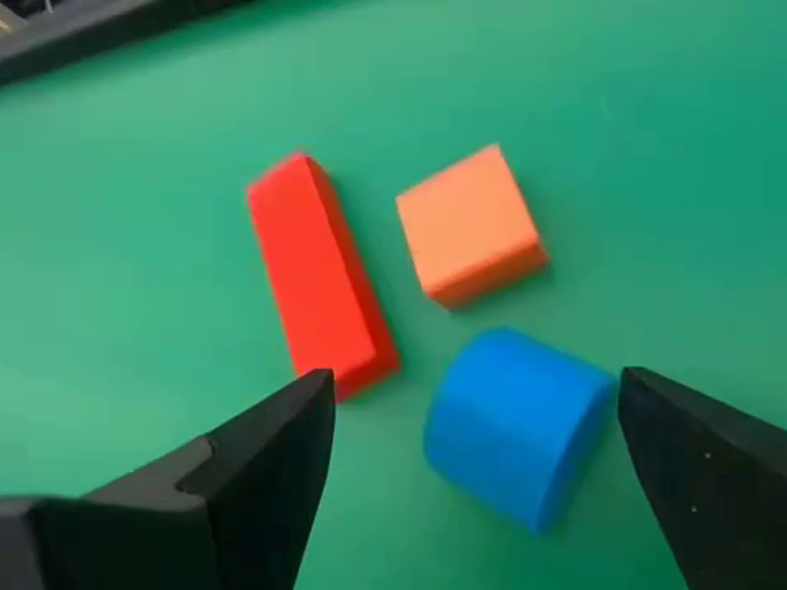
In terms of the image's left and right, which way does the blue rounded block at (x=518, y=425) go to reach the red bar? left
For the orange cube at (x=469, y=225) to reach the blue rounded block at (x=518, y=425), which vertical direction in the image does it need to move? down
From this view, does the blue rounded block at (x=518, y=425) appear narrower than 6.4 cm? yes
So the gripper opens to 2 cm. Is the orange cube at (x=469, y=225) too wide for it? yes
